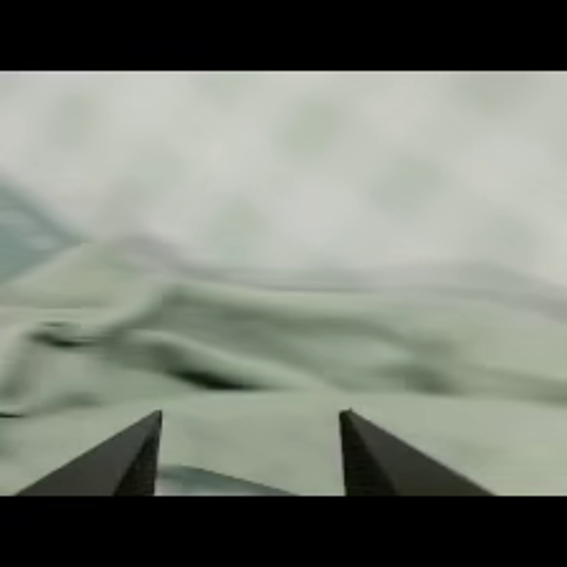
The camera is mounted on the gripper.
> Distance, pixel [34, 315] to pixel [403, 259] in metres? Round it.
0.26
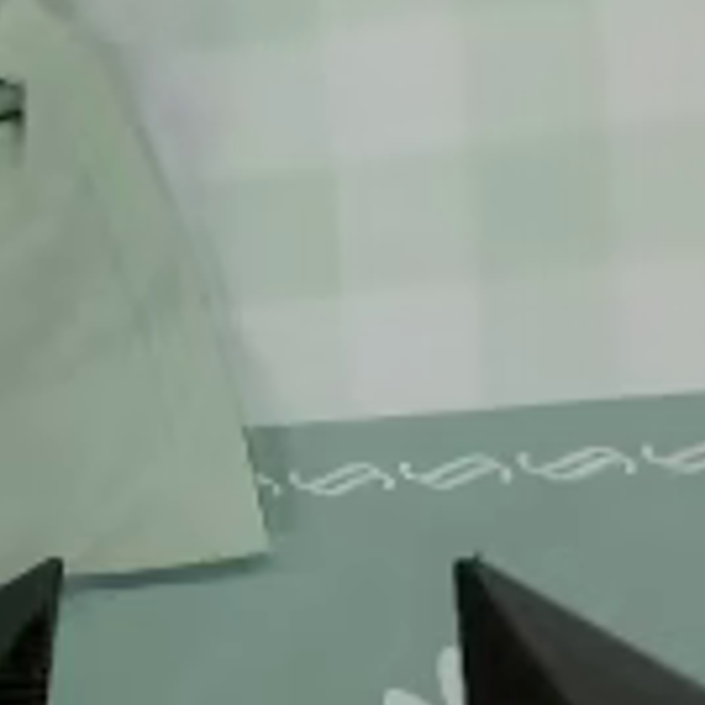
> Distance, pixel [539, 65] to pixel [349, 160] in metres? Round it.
0.06
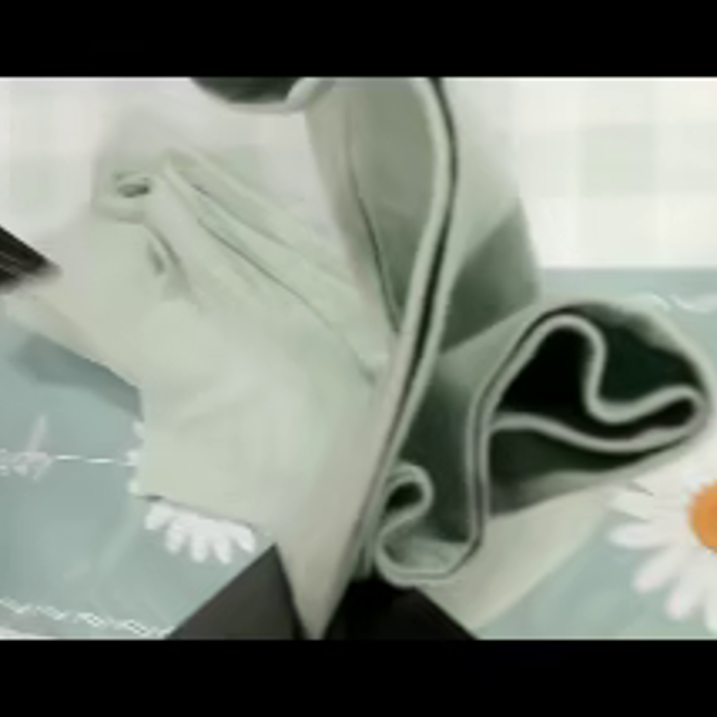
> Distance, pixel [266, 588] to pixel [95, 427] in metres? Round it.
0.42
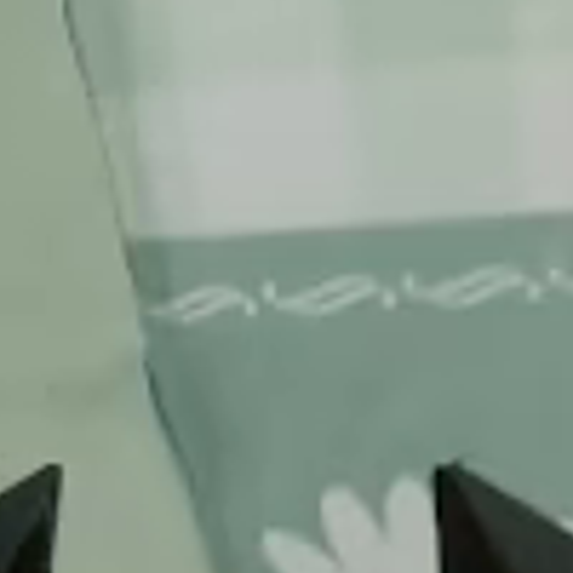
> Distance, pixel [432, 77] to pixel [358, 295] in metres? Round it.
0.06
